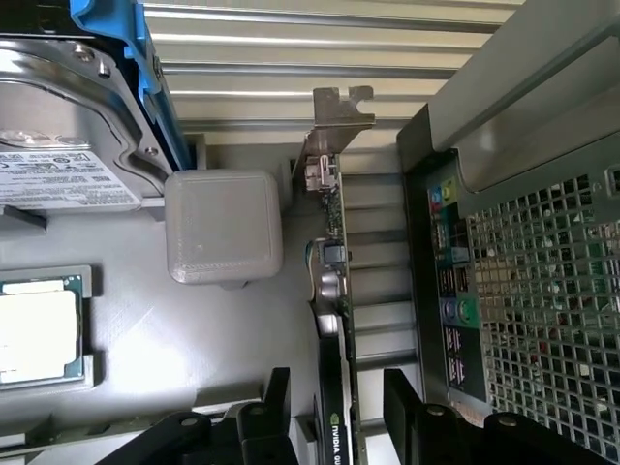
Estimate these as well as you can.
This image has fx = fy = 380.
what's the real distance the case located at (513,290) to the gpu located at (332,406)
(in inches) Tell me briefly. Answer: About 3.8 inches.
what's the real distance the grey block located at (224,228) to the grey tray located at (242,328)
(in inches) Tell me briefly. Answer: About 5.7 inches.
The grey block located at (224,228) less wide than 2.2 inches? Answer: yep
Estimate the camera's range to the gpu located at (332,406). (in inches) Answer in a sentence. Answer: The camera is 6.1 inches from the gpu located at (332,406).
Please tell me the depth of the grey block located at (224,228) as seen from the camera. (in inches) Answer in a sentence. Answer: The grey block located at (224,228) sits about 3.7 inches away.
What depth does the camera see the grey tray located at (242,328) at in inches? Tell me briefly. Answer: Somewhere near 8.9 inches.
